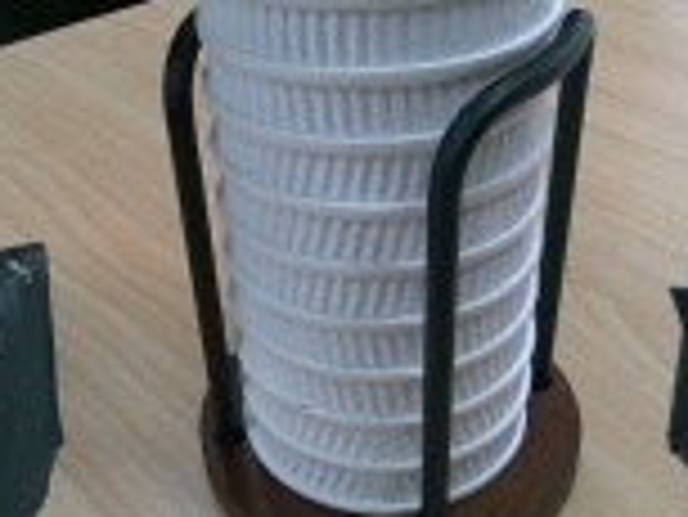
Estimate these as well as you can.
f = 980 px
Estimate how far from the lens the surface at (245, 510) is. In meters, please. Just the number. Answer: 0.253
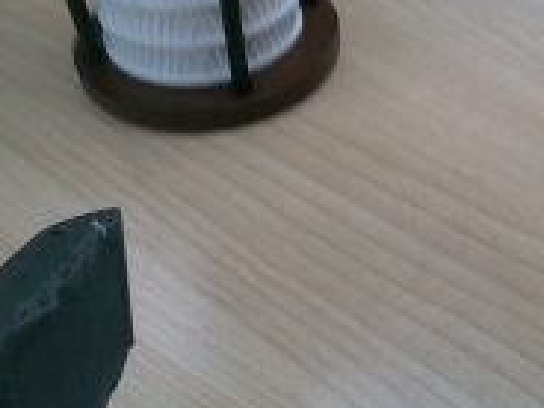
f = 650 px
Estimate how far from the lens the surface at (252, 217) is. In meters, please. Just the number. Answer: 0.205
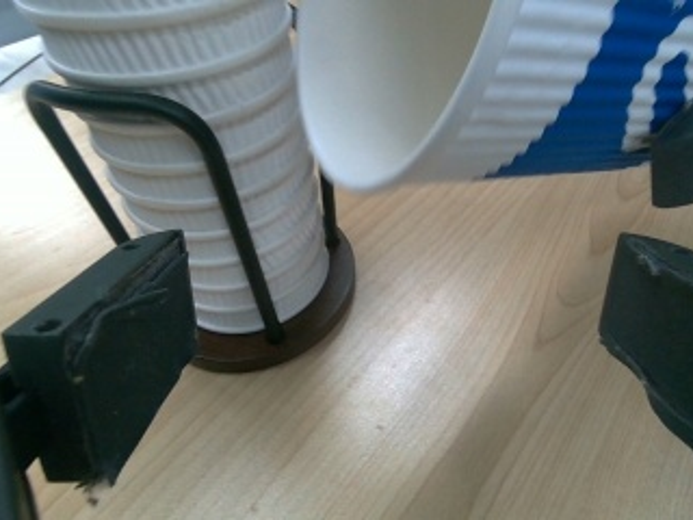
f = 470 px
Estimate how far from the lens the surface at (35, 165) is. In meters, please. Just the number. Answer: 0.353
